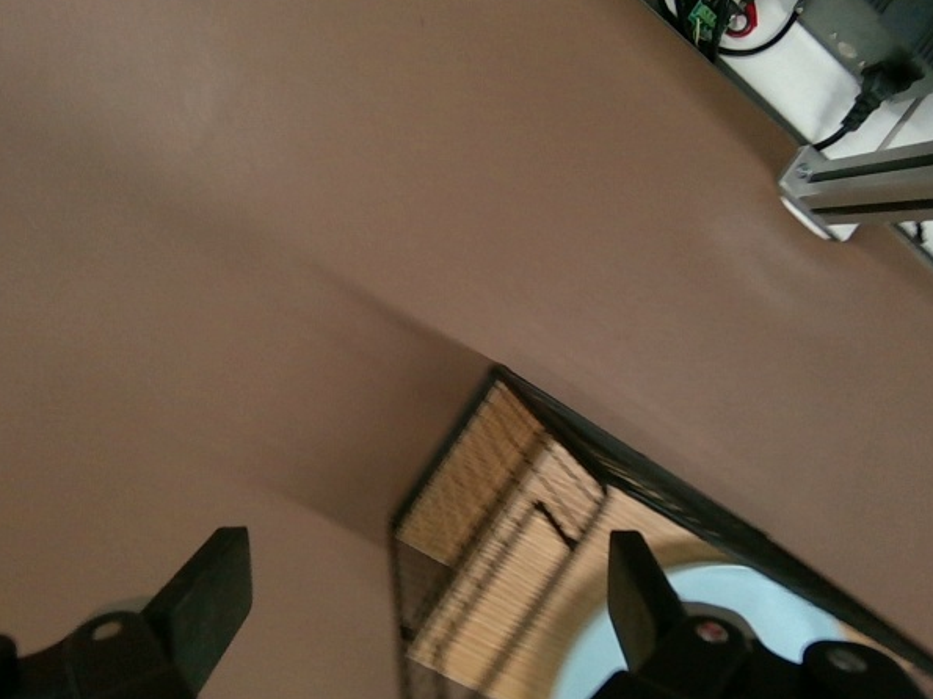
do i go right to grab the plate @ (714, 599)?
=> Yes
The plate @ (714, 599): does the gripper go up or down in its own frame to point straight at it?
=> Shift down.
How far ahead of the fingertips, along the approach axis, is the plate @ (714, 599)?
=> 0.180 metres along the approach axis.
